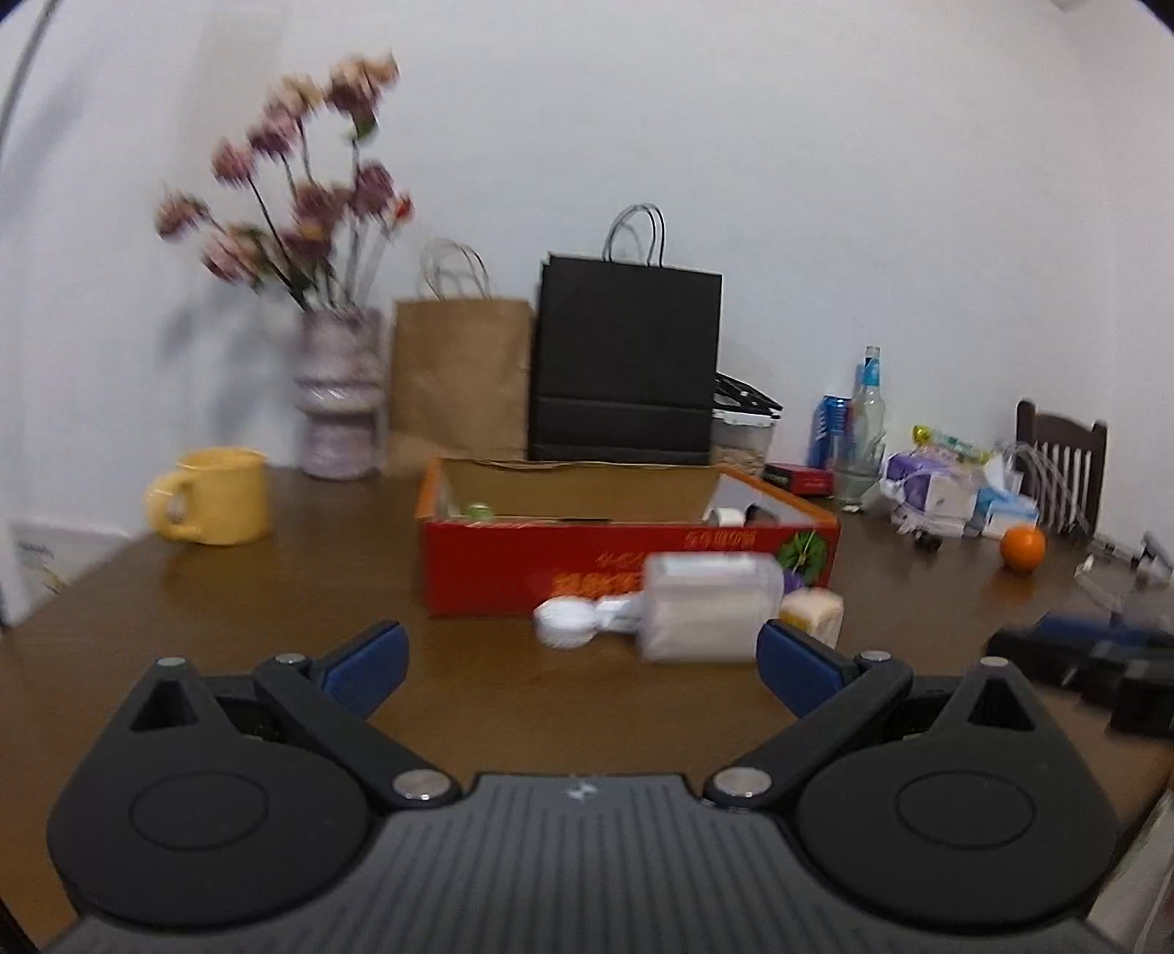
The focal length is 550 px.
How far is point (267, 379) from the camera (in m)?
0.762
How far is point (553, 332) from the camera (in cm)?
71.3
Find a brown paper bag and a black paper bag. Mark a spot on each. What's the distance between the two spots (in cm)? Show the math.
Brown paper bag: at (458, 392), depth ≈ 74.8 cm
Black paper bag: at (625, 339), depth ≈ 72.5 cm
Offset in the image plane ≈ 24.2 cm
Depth offset = 74.8 - 72.5 = 2.3 cm
Total distance = √(offset in the image plane² + depth offset²) = √(24.2² + 2.3²) = 24.3 cm
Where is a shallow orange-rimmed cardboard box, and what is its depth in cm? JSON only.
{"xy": [569, 528], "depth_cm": 35.9}
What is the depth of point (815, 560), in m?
0.417
